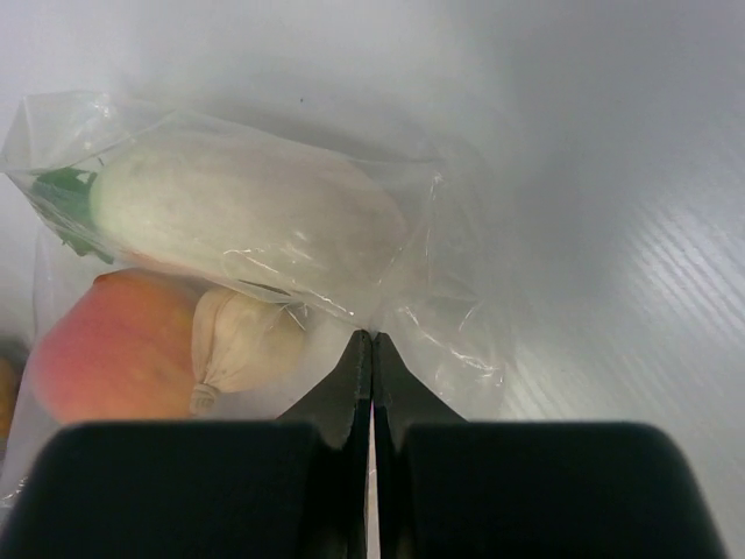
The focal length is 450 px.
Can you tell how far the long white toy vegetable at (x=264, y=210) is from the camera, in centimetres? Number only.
17.9
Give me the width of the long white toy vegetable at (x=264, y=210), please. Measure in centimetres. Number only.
6.1
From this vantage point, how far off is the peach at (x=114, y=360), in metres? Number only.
0.183
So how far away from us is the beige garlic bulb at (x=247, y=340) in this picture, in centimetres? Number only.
18.7
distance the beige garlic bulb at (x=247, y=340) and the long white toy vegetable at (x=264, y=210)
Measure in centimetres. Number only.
5.4
